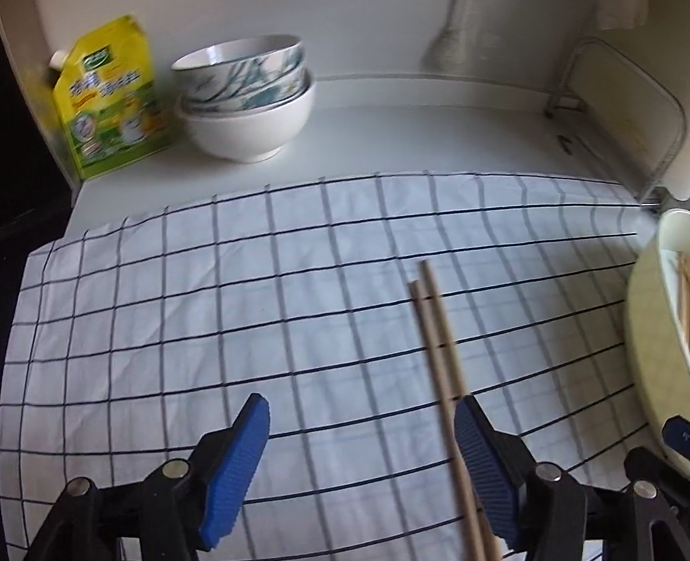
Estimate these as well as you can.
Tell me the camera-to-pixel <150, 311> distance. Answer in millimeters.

Approx. 247mm.

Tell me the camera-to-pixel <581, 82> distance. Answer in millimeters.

Approx. 370mm.

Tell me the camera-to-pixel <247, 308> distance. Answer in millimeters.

Approx. 251mm.

